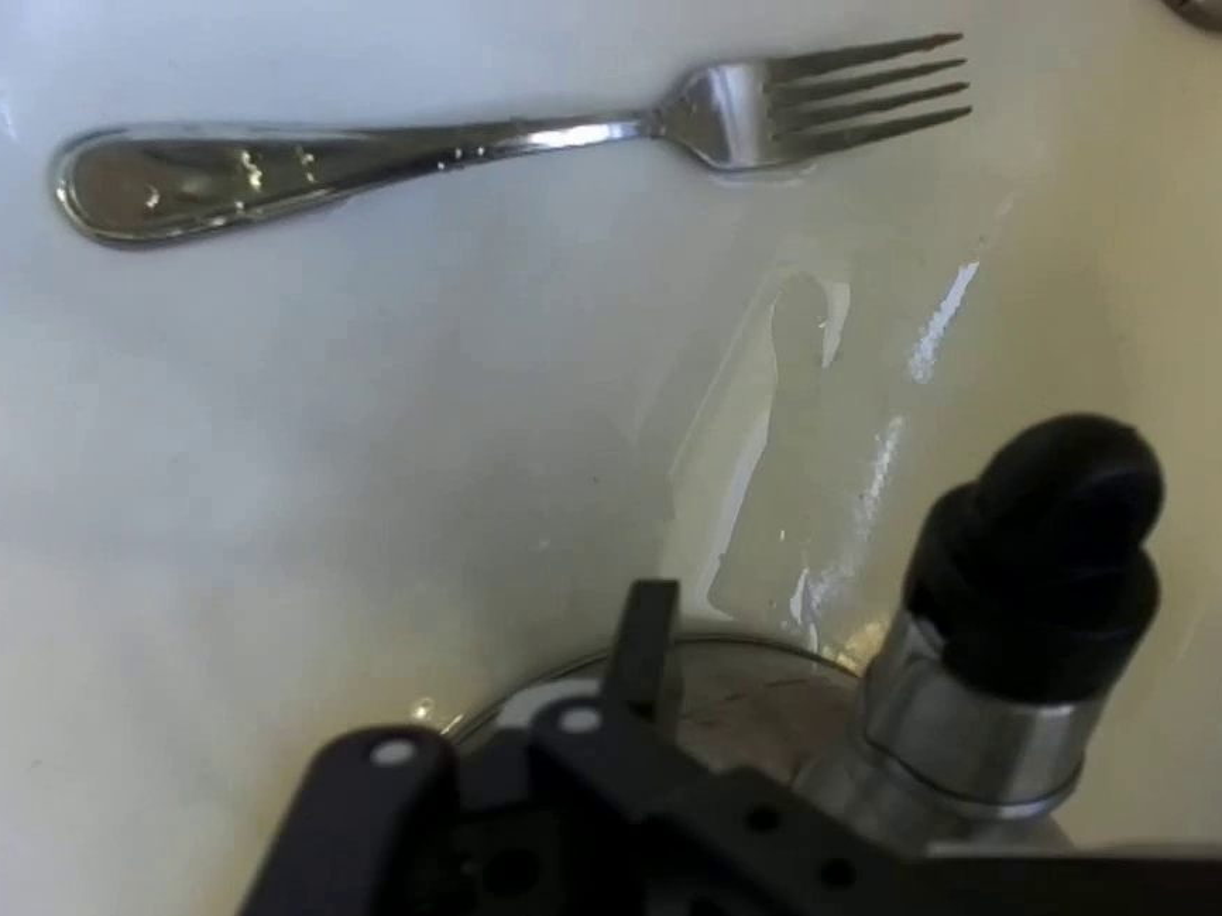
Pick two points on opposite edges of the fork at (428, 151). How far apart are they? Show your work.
True size ≈ 22.3 cm
Edges: (56, 194), (962, 91)
Size in pixels = √((962 − 56)² + (194 − 91)²) = 912 px
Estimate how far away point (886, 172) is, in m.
0.295
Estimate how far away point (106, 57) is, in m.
0.216
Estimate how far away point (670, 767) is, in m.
0.105
